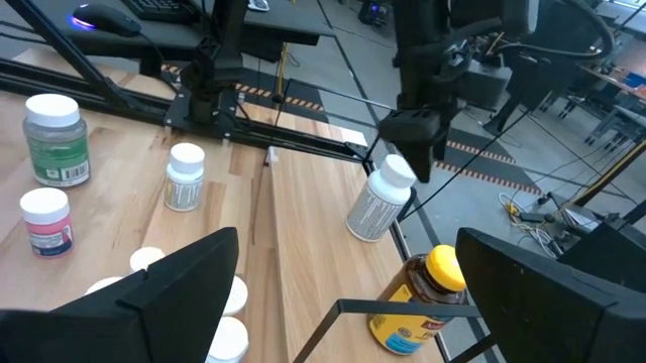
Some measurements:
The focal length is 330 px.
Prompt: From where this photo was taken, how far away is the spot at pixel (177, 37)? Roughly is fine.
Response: Roughly 79 centimetres from the viewpoint.

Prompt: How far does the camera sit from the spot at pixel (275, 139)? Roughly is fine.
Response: Its depth is about 70 centimetres.

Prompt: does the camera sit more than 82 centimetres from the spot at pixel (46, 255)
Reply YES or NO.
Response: NO

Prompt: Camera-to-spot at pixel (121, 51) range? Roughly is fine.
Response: It's 71 centimetres away.

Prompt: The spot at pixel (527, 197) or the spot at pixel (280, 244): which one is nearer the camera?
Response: Closer: the spot at pixel (280, 244)

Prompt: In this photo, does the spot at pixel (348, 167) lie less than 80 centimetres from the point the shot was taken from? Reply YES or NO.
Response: YES

